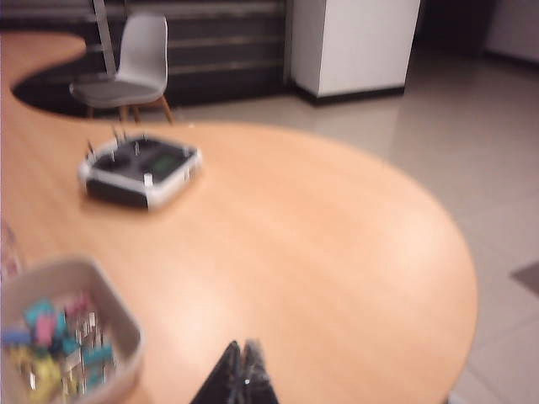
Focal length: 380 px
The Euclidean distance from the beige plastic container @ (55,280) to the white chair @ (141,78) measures 84 inches.
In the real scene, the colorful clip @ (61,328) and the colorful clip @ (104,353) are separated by 2 inches, point to point.
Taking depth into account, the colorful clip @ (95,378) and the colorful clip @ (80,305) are 4 inches apart.
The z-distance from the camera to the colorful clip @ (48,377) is 13 inches.
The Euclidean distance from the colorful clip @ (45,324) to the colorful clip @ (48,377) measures 2 inches.
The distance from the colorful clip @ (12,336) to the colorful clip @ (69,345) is 2 inches.
